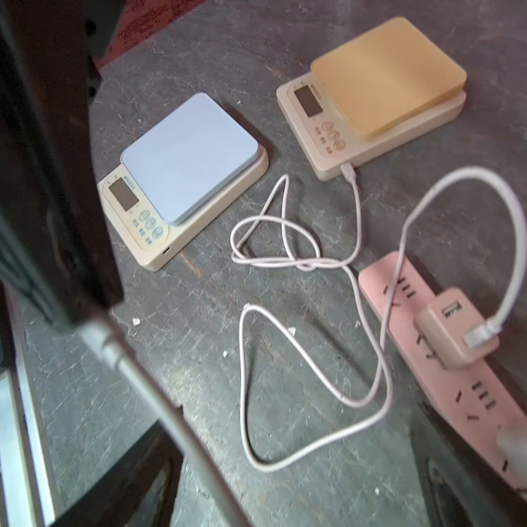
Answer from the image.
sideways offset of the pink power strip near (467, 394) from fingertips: right: 12 cm
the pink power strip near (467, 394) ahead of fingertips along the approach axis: 8 cm
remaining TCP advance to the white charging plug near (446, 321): 9 cm
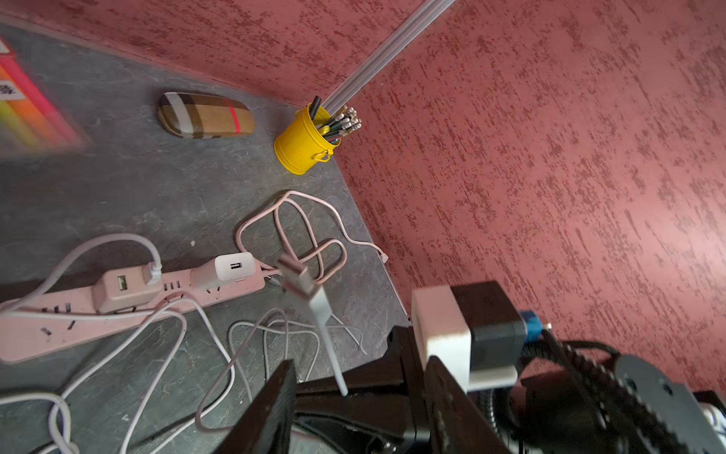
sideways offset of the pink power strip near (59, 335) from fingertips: left: 25 cm
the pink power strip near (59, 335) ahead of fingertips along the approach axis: 9 cm
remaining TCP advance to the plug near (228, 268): 17 cm
